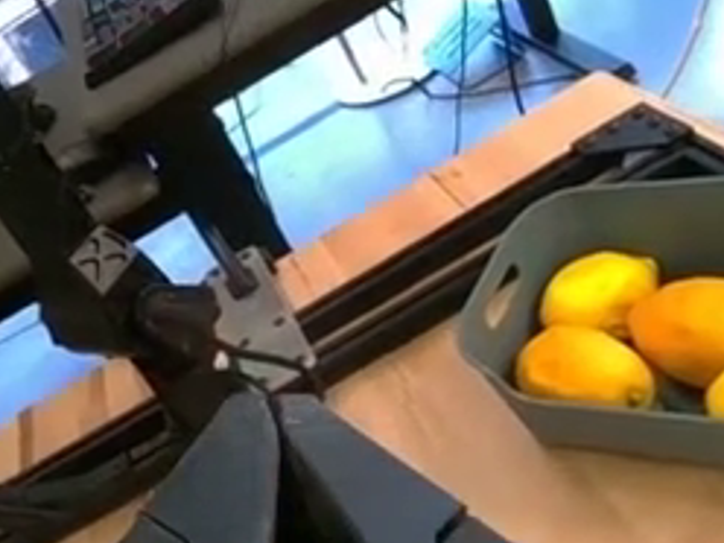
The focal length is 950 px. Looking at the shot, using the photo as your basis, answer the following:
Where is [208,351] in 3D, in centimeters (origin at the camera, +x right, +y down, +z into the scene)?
(-10.3, 5.4, 62.7)

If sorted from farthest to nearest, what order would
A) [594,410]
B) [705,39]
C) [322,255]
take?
[705,39]
[322,255]
[594,410]

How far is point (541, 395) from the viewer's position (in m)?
0.524

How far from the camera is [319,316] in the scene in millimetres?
704

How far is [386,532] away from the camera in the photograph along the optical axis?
7.3 centimetres

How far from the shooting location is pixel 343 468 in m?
0.084

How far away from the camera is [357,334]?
678 millimetres

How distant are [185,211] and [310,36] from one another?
0.208m

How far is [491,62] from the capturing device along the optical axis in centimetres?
281.0

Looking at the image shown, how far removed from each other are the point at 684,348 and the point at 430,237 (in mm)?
255

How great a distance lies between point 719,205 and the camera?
544 mm

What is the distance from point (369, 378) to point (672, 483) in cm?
21.8

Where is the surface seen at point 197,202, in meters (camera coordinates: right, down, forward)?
(-0.163, -0.068, 0.921)

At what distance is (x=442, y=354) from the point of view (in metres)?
0.646

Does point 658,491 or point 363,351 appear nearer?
point 658,491

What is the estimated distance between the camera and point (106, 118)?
2.858 feet

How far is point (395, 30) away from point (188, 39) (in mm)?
2330

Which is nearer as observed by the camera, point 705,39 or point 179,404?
point 179,404

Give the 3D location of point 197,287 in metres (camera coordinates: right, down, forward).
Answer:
(-0.110, 0.011, 0.620)

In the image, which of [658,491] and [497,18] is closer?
[658,491]

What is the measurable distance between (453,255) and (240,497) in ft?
2.088

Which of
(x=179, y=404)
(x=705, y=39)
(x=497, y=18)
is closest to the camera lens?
(x=179, y=404)

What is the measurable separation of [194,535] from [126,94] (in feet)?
2.840
